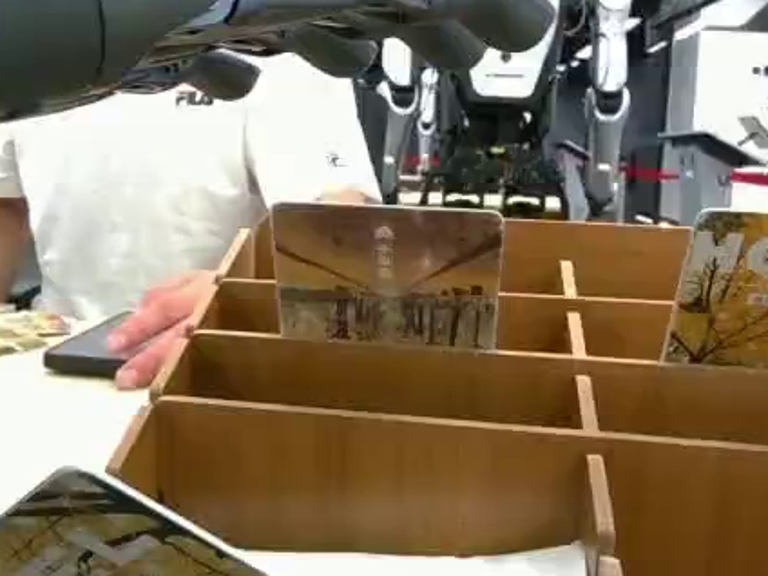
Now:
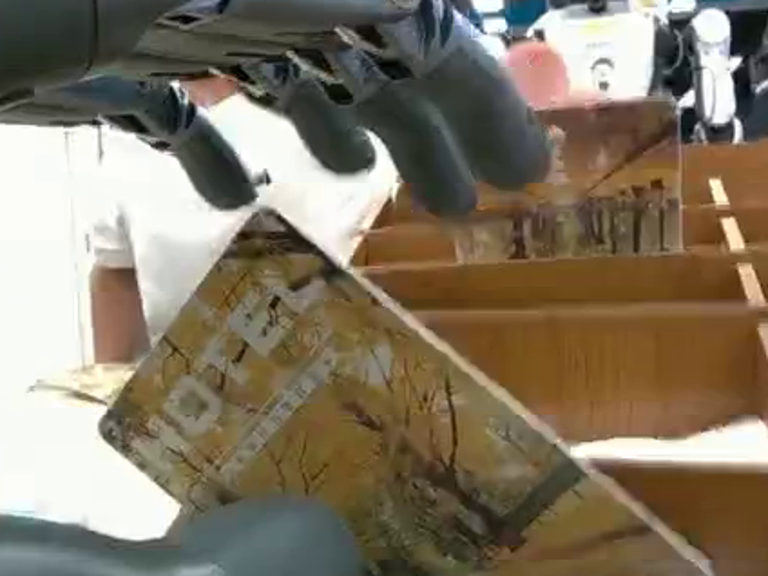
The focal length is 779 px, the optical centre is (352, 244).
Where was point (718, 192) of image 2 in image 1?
[567, 276]
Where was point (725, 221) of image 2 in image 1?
[570, 316]
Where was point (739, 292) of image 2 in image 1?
[576, 404]
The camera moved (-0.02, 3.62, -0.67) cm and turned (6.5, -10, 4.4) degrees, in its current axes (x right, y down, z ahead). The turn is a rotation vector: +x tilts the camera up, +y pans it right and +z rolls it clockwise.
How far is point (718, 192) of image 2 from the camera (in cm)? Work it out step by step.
Match in image 1: (567, 276)
Lens distortion: small
Without the rotation = (567, 276) rotated by (-6.5, 10, -4.4) degrees = (731, 347)
Shift in y = 347 - 192 = 155 px
Pixels from centre = 347 - 244 = 103 px
Depth = (focal length * move down - pixels from centre * move ahead) / shift = (779 * 3.62 - 103 * (-0.67)) / 155 = (2819.98 - (-69.01)) / 155 = 2888.99 / 155 = 18.6 cm
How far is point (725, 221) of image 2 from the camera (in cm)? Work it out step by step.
Match in image 1: (570, 316)
Lens distortion: small
Without the rotation = (570, 316) rotated by (-6.5, 10, -4.4) degrees = (740, 391)
Shift in y = 391 - 221 = 170 px
Pixels from centre = 391 - 244 = 147 px
Depth = (focal length * move down - pixels from centre * move ahead) / shift = (779 * 3.62 - 147 * (-0.67)) / 170 = (2819.98 - (-98.49)) / 170 = 2918.47 / 170 = 17.2 cm
